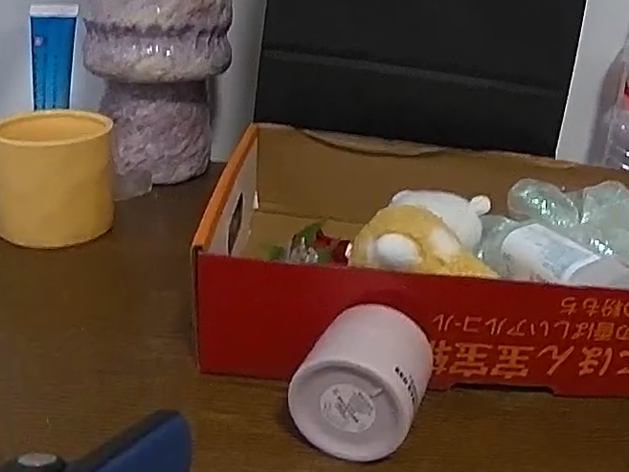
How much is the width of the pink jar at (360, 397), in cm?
5 cm
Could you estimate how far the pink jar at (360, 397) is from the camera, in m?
0.30 m
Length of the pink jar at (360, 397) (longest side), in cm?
7 cm
